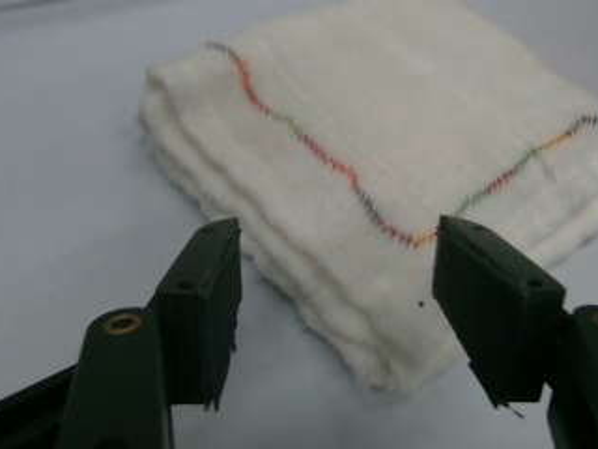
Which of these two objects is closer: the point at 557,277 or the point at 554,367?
the point at 554,367

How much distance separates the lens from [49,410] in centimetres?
6.2

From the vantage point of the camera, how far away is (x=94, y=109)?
0.163 meters

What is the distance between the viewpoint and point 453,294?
0.091 metres

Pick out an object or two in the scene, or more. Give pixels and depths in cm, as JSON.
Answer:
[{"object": "towel", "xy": [395, 159], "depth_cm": 16.5}]

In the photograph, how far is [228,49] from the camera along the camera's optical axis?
0.173 m

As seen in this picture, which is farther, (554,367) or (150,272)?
(150,272)

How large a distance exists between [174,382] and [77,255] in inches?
3.40

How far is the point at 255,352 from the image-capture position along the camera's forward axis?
0.130 m

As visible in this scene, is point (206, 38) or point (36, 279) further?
point (206, 38)

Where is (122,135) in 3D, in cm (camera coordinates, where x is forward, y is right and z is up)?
(15.9, -7.0, 3.5)

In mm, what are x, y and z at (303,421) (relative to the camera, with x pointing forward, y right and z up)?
(123, 1, -60)

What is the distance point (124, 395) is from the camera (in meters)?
0.052

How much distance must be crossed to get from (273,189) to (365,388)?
0.075 metres

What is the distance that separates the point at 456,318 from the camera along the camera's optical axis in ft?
0.293

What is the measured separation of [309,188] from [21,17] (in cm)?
15.2

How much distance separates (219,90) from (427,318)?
0.118 m

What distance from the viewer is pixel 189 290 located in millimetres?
68
